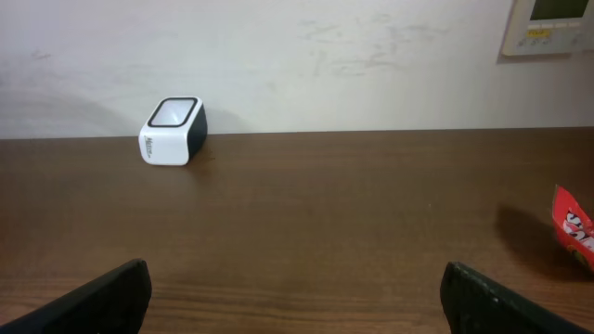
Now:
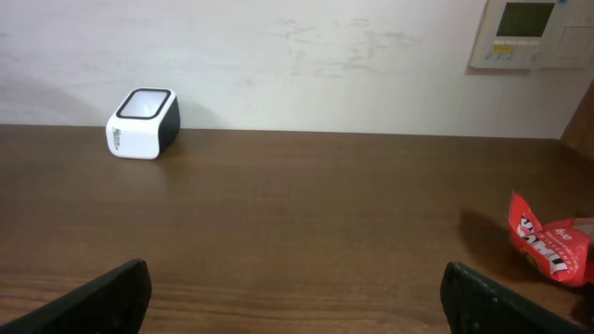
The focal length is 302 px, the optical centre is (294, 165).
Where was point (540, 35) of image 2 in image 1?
[581, 16]
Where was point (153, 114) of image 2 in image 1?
[182, 122]
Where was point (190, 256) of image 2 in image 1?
[222, 259]
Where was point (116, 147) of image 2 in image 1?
[148, 156]
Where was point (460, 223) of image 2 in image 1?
[498, 219]
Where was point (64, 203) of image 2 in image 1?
[104, 210]
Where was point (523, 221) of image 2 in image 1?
[570, 216]
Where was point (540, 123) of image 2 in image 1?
[585, 110]
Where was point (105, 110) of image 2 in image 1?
[137, 121]
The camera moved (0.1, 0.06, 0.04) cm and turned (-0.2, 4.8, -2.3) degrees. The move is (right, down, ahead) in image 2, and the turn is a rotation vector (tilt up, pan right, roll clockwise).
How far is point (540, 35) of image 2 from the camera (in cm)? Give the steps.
Match in image 1: (581, 16)
Lens distortion: small
With the camera's turn undone = (581, 16) rotated by (0.2, -4.8, 2.3) degrees = (542, 36)
Shift in x = 542 − 540 = 2 px, too small to triangulate
Depth by eye ≈ 51.7 cm
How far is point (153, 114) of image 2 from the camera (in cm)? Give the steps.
Match in image 1: (182, 122)
Lens distortion: small
With the camera's turn undone = (182, 122) rotated by (0.2, -4.8, 2.3) degrees = (154, 114)
Shift in x = 154 − 153 = 1 px, too small to triangulate
Depth by eye ≈ 50.6 cm
